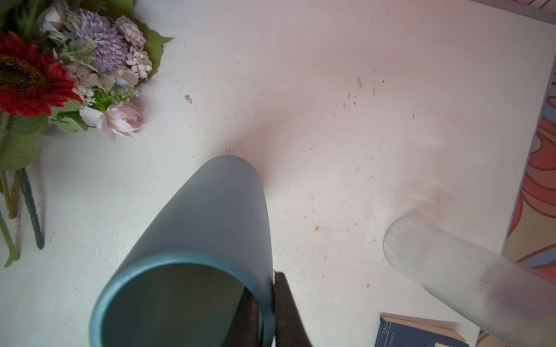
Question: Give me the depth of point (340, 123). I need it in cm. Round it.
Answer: 31 cm

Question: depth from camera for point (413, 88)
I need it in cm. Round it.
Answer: 31 cm

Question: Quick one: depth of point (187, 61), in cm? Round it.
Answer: 30 cm

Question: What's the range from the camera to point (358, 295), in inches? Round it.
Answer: 13 in

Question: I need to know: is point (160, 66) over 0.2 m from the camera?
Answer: yes

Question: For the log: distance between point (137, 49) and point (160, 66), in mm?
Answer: 32 mm

